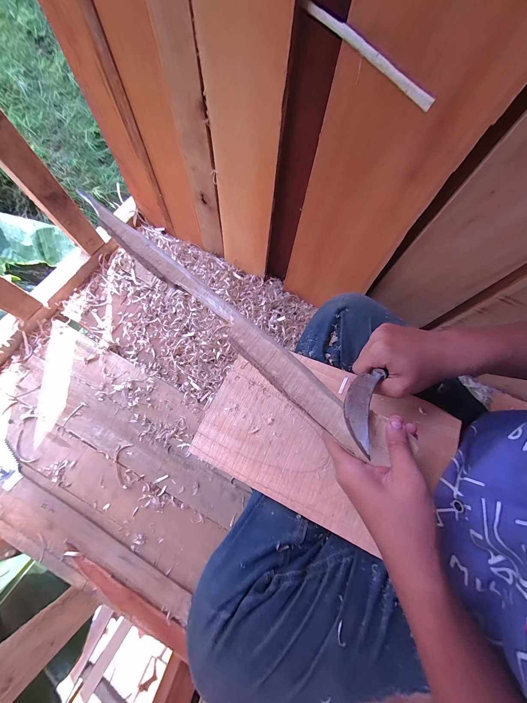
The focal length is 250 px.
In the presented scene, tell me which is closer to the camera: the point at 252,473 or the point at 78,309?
the point at 252,473

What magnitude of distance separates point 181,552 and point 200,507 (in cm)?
8.0

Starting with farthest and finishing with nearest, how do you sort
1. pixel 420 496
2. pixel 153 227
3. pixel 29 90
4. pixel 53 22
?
pixel 29 90 > pixel 153 227 > pixel 53 22 > pixel 420 496

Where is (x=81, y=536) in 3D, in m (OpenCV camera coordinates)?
(-0.330, 0.335, 0.455)

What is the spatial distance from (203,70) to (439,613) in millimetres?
601

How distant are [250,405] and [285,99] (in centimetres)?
39.8

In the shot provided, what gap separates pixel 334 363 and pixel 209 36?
428 mm

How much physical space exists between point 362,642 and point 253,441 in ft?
0.788

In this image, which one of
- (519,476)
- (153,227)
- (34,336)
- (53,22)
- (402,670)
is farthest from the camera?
(153,227)

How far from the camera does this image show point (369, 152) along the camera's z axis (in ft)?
0.993

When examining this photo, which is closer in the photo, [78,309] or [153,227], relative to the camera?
[78,309]

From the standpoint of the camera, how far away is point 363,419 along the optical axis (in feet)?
0.750

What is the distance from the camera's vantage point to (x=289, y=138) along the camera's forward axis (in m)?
0.365

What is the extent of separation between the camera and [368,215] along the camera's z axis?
378 millimetres

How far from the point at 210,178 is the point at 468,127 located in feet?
1.237

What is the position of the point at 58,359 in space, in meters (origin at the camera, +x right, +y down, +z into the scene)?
(-0.454, 0.018, 0.556)

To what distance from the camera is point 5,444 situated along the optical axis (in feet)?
1.614

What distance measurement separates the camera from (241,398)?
390 mm

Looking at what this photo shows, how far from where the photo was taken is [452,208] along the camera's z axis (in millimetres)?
305

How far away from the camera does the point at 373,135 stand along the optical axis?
0.928 feet

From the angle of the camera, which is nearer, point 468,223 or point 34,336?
point 468,223

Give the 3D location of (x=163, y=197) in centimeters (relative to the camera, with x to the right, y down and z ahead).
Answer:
(-22.3, -34.1, 55.7)

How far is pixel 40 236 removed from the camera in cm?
121.8
